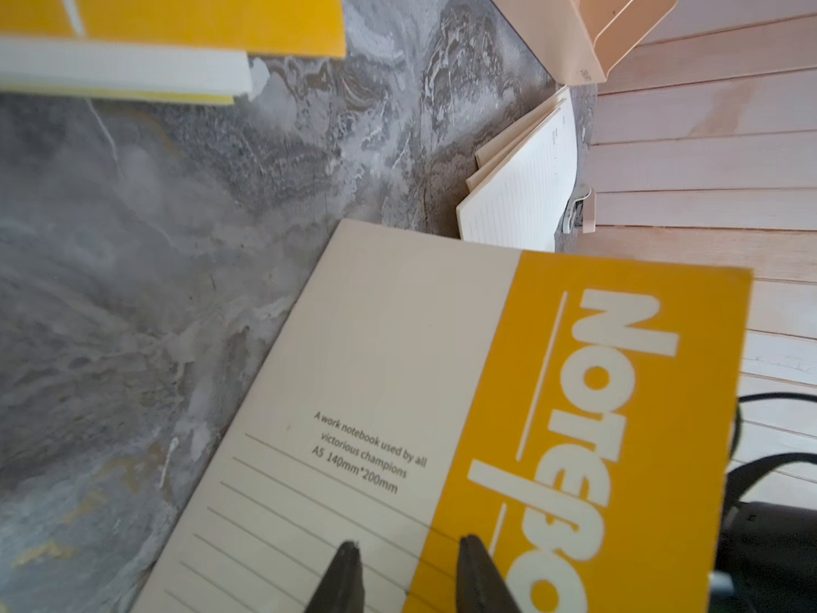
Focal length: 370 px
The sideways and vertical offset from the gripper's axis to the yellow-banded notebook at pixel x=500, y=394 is 2.6 centimetres right and 2.5 centimetres up.
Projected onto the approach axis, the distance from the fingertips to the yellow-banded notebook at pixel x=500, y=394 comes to 3.0 centimetres.
